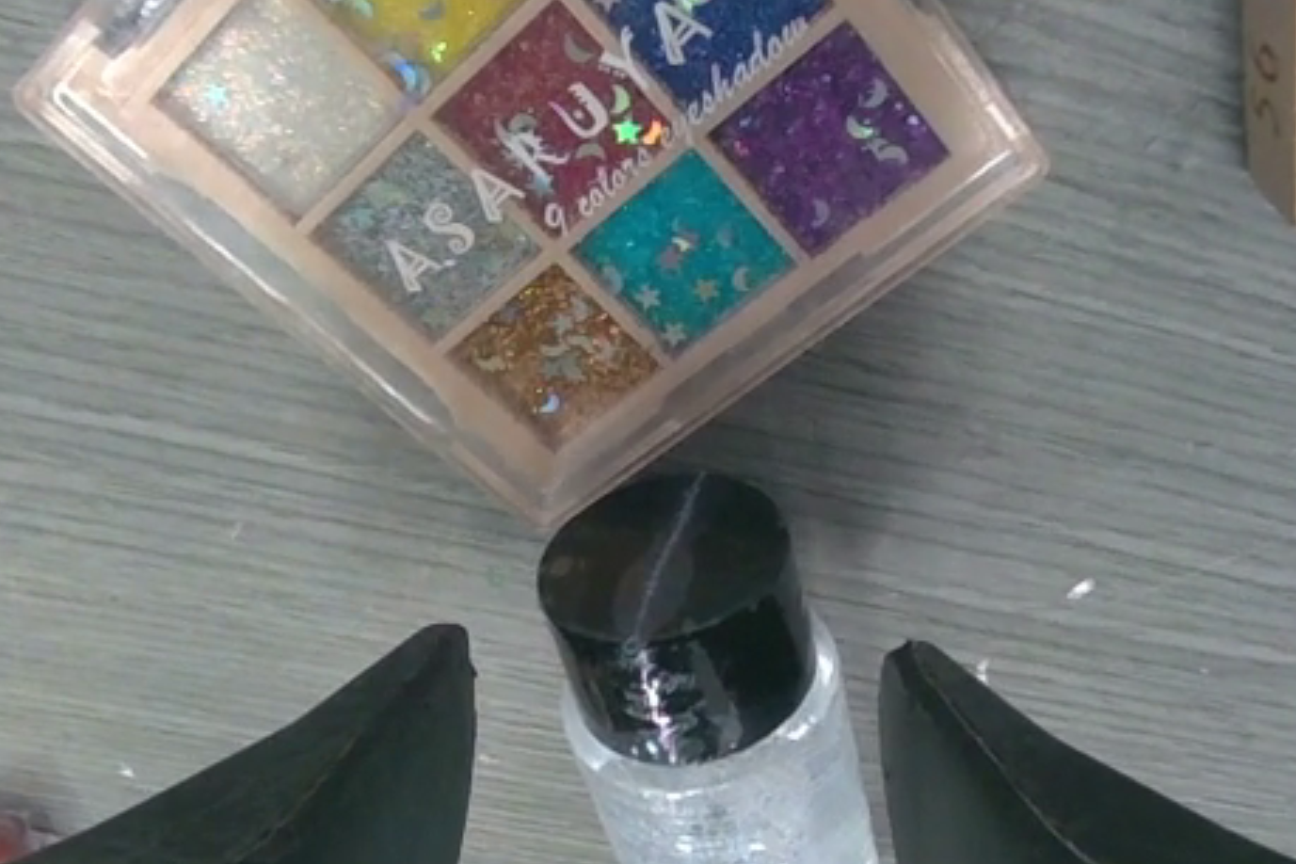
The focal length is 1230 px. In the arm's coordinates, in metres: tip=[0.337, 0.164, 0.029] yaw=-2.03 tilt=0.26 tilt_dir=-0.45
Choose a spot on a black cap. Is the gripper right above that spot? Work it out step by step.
Black cap: pixel (664, 571)
Going straight down, the gripper lands at: (672, 662)
Gap right in the picture: about -0.001 m
Gap up in the picture: about 0.017 m
Picture right, in the arm's axes = (cos(yaw), sin(yaw)) = (cos(-2.03), sin(-2.03)) = (-0.443, -0.896)
Picture up, in the arm's axes = (-sin(yaw), cos(yaw)) = (0.896, -0.443)
Move = gap right * picture right + gap up * picture up = -0.001 * (-0.443, -0.896) + 0.017 * (0.896, -0.443) = (0.016, -0.007) m
New position = tip + move = (0.337, 0.164) + (0.016, -0.007) = (0.353, 0.157) m
Distance to move = sqrt(0.016^2 + (-0.007)^2) = 0.017 m
Lined up (within 0.02 m)? 0.017 < 0.02, so yes
